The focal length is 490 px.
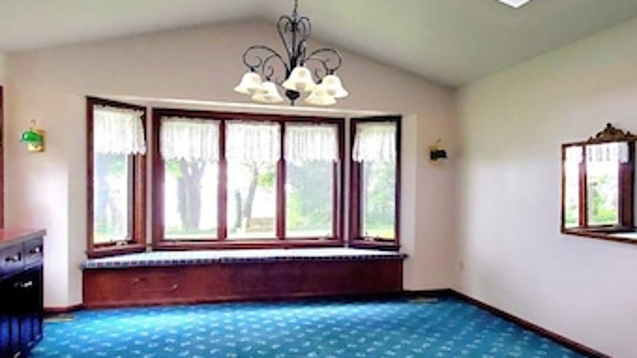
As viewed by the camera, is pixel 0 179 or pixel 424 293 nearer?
pixel 0 179

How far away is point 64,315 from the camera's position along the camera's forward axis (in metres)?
4.46

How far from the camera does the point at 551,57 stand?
3.90 m

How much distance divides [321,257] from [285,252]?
1.43ft

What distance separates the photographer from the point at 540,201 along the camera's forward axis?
4007 mm

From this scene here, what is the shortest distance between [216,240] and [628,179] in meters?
3.96

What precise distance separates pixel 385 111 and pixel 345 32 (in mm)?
994

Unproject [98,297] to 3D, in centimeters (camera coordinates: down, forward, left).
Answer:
(114, 469, 210)

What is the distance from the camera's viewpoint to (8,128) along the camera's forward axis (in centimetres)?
445

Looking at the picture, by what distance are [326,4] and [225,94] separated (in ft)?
4.43

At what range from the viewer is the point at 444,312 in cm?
466

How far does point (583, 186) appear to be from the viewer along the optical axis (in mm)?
3582

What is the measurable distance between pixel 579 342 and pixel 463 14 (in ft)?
8.53

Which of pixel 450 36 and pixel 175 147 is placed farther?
pixel 175 147

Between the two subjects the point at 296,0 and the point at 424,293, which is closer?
the point at 296,0

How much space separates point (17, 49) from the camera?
4427mm

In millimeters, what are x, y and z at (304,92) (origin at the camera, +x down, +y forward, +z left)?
(-459, 2656, 71)

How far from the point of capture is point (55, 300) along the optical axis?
454 centimetres

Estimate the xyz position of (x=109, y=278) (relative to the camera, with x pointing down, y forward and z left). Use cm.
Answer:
(96, 472, 201)

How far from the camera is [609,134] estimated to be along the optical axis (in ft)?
10.9

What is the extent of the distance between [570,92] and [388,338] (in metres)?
2.37
